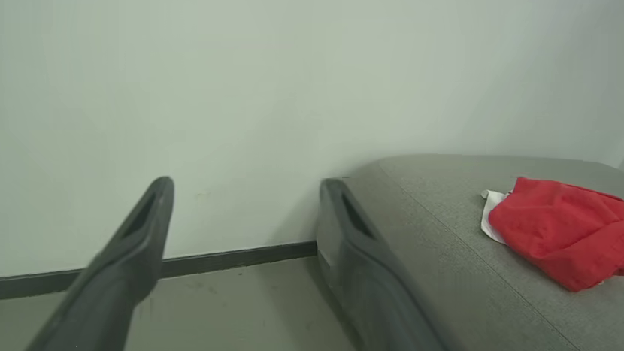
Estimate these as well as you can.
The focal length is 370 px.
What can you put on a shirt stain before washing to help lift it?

Stain remover

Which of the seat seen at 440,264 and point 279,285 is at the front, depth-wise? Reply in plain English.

The seat seen at 440,264 is the nearer one.

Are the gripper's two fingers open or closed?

Open

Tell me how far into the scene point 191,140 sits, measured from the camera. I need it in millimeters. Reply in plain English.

Point 191,140 sits about 567 millimeters away.

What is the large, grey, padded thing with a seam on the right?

It looks like an upholstered seat, such as a sofa or ottoman.

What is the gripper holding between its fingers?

Nothing

